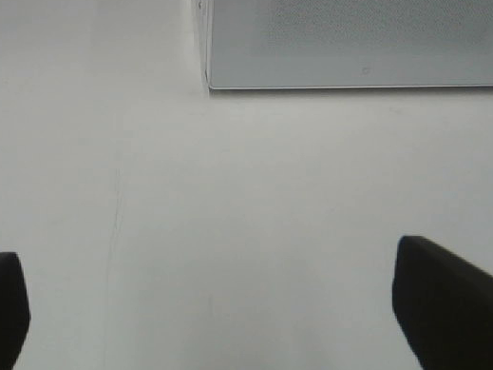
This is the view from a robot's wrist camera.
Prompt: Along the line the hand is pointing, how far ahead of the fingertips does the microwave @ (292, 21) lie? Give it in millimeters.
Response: 398 millimeters

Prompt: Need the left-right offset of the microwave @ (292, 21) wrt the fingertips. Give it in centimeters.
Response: 9 centimeters to the right

